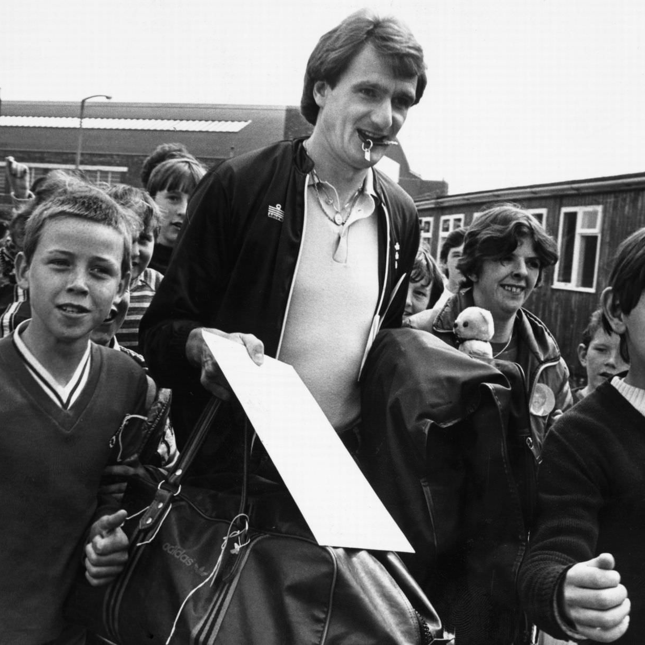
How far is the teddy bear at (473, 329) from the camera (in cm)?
253.7
